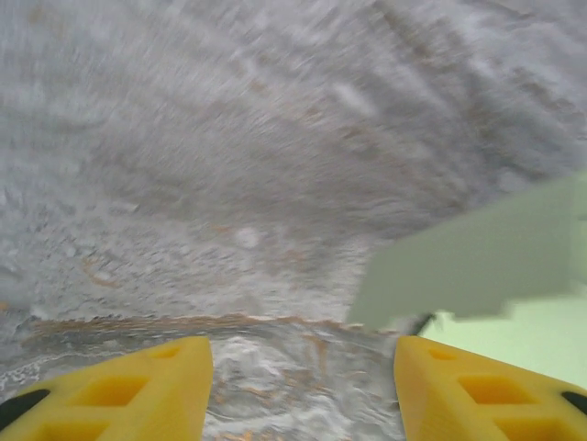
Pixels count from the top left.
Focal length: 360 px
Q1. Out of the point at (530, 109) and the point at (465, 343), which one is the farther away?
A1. The point at (530, 109)

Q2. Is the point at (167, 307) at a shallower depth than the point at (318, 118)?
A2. Yes

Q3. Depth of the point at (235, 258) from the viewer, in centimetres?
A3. About 16.4 cm

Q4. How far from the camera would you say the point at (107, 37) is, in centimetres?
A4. About 16.3 cm

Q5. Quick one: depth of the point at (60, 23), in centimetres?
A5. About 15.5 cm

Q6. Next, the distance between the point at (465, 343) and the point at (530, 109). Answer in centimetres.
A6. About 23.6 cm

